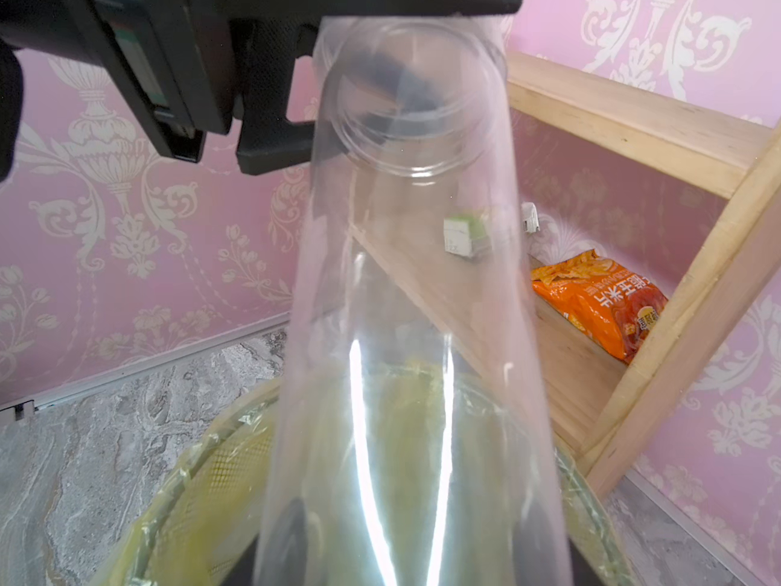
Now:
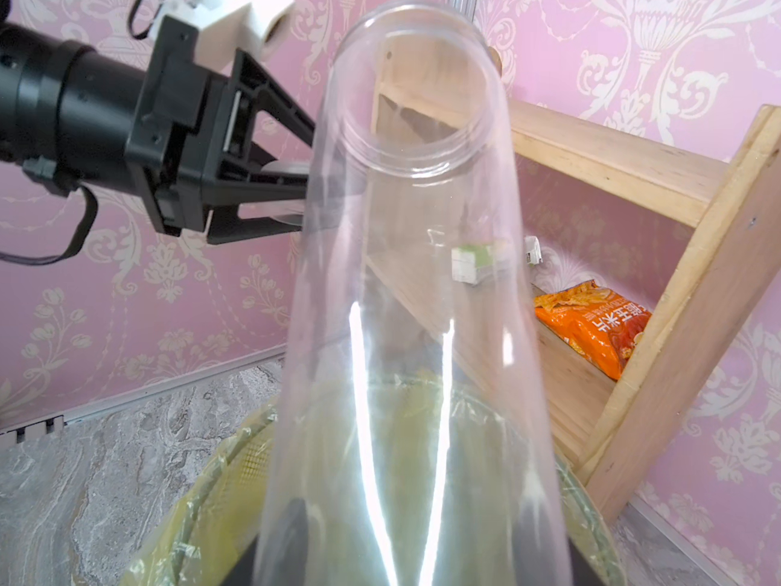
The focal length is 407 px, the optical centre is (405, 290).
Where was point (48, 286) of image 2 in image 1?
[3, 263]
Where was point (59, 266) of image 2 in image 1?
[12, 240]
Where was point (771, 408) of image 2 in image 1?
[775, 383]
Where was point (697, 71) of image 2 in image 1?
[716, 16]
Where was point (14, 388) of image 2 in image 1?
out of view
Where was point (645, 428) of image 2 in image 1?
[650, 412]
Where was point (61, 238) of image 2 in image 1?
[10, 214]
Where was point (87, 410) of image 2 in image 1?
[60, 393]
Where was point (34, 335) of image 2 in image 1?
out of view
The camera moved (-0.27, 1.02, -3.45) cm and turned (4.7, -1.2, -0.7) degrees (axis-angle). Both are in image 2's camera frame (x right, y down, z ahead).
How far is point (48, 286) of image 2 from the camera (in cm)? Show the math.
In image 1: (3, 263)
Lens distortion: small
Without the rotation = (3, 263) rotated by (-4.7, 1.2, 0.7) degrees = (21, 292)
Parallax in x = 21 - 48 = -27 px
Pixels from centre = 21 - 405 = -384 px
Depth = (focal length × move right - pixels from centre × move ahead) / parallax = (407 × (-0.27) - (-384) × (-3.45)) / (-27) = (-109.89 - 1324.8) / (-27) = -1434.69 / (-27) = 53.1 cm
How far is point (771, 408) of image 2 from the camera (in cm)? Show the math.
In image 1: (775, 383)
Lens distortion: small
Without the rotation = (775, 383) rotated by (-4.7, 1.2, 0.7) degrees = (798, 426)
Parallax in x = 798 - 771 = 27 px
Pixels from centre = 798 - 405 = 393 px
Depth = (focal length × move right - pixels from centre × move ahead) / parallax = (407 × (-0.27) - 393 × (-3.45)) / 27 = (-109.89 - (-1355.85)) / 27 = 1245.96 / 27 = 46.1 cm
